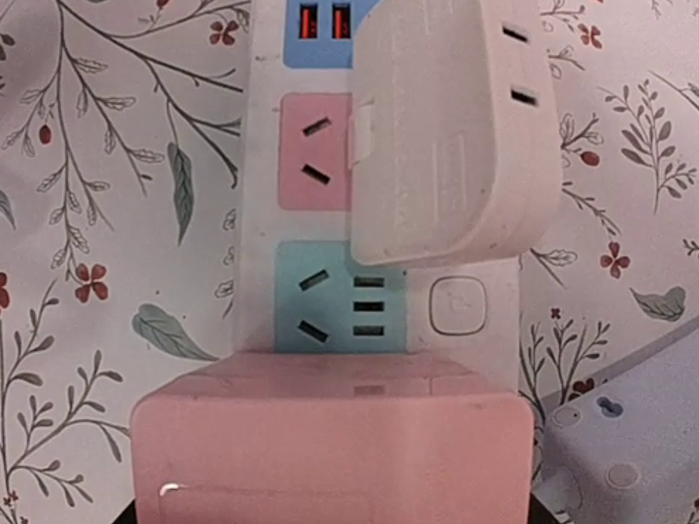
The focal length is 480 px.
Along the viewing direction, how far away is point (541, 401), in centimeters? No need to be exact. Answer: 15 centimeters
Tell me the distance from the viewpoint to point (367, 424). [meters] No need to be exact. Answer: 0.06 meters
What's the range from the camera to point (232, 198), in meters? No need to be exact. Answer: 0.16 meters
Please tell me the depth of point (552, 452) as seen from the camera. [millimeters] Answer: 127 millimeters
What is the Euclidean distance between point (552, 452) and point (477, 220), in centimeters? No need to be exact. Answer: 9 centimeters
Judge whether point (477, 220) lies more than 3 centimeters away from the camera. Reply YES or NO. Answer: YES
